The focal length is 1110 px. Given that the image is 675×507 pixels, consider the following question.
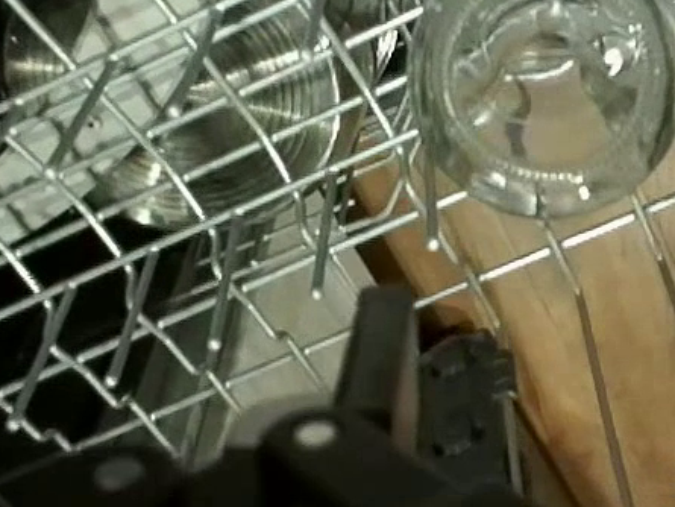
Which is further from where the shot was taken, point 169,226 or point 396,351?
point 169,226

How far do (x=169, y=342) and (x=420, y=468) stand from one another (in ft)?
1.30

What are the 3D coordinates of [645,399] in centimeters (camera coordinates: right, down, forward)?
(36.6, 17.5, 129.1)

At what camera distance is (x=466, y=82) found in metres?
0.28

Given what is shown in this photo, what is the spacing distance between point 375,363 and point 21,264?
38.9 centimetres

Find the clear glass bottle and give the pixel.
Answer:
[546, 78]

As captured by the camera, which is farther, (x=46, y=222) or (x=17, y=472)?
(x=17, y=472)

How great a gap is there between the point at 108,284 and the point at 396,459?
0.42m

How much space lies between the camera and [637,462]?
4.403ft

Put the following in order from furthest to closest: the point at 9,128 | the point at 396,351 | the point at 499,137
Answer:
the point at 9,128, the point at 499,137, the point at 396,351

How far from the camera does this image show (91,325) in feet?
1.71

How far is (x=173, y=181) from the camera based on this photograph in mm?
473

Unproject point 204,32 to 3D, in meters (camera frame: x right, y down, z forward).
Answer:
(-0.052, -0.089, 0.457)

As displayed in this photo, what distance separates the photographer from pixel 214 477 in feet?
0.39

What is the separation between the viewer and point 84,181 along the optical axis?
0.50 metres

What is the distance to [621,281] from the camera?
3.962 feet

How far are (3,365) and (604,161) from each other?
13.12 inches

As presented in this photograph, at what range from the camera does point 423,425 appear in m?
0.47
